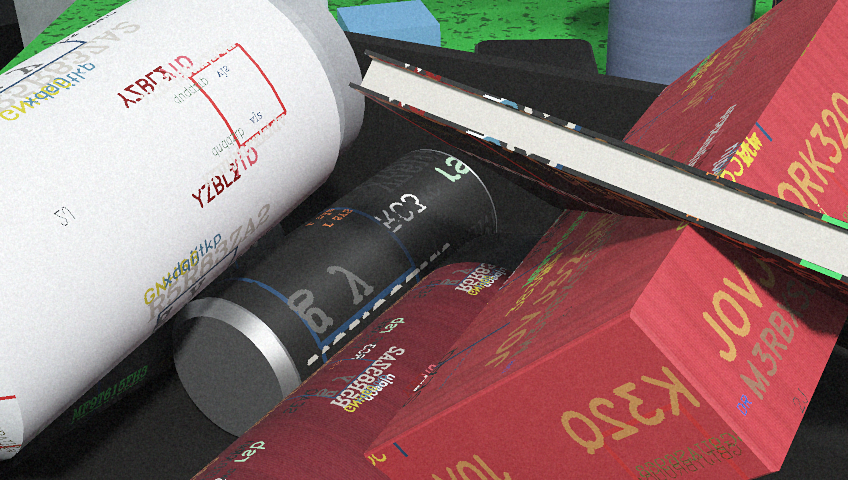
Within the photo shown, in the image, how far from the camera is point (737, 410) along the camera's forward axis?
0.598 feet

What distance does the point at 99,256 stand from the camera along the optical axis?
255 millimetres

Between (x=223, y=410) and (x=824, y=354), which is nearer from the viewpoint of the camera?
(x=824, y=354)

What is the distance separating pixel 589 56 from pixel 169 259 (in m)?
0.429

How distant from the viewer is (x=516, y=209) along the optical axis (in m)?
0.477

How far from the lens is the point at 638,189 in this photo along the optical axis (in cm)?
20.3

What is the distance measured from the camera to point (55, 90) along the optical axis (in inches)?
10.56

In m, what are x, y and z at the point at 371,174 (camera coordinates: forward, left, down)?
(0.514, 0.025, -0.031)

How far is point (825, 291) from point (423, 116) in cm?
9.0

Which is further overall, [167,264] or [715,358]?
[167,264]

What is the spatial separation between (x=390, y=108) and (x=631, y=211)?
6.3 centimetres

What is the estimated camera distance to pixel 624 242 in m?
0.223

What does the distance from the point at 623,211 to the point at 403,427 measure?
2.66 inches

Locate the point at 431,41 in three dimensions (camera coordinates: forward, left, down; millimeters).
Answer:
(589, -4, -108)

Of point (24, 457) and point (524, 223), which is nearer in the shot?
point (24, 457)

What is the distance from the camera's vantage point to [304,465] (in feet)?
0.793

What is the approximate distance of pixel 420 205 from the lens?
0.392 metres
